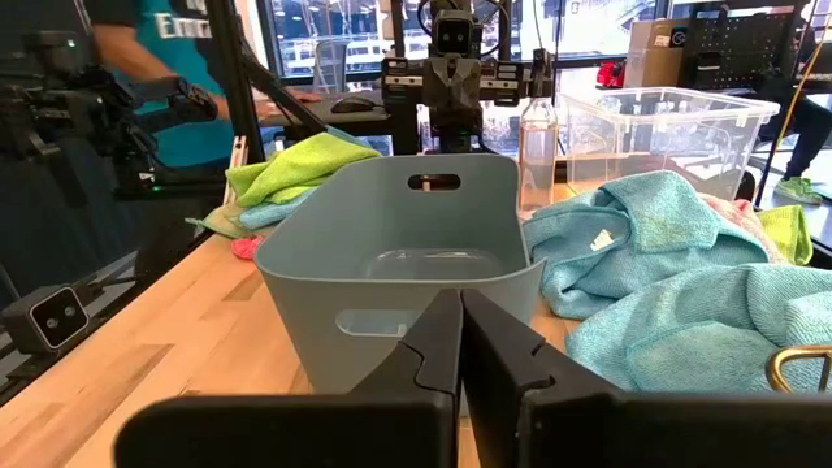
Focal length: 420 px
[INFO] lateral move to align with the light-blue microfiber cloth towel at (633, 233): Right by 17.6 centimetres
[INFO] the white tag at (602, 241) left or right of hand: Right
[INFO] gripper approach distance the light-blue microfiber cloth towel at (633, 233): 25.5 centimetres
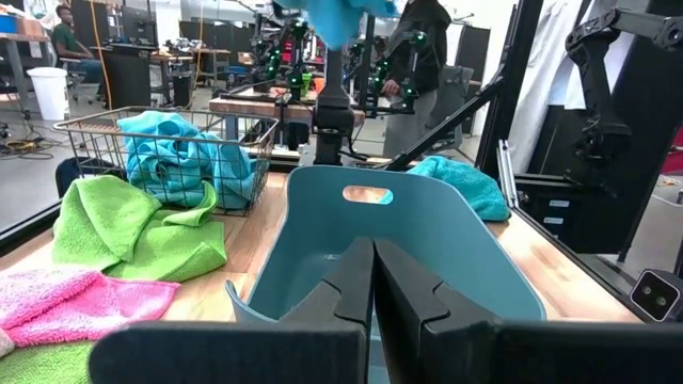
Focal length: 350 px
[INFO] lateral move to align with the green towel at (124, 238): Left by 27.4 centimetres
[INFO] gripper approach distance the green towel at (124, 238): 27.0 centimetres
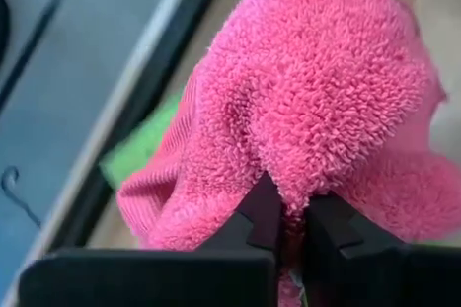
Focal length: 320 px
[INFO] lateral move to align with the pink towel at (314, 94): Right by 0.5 centimetres
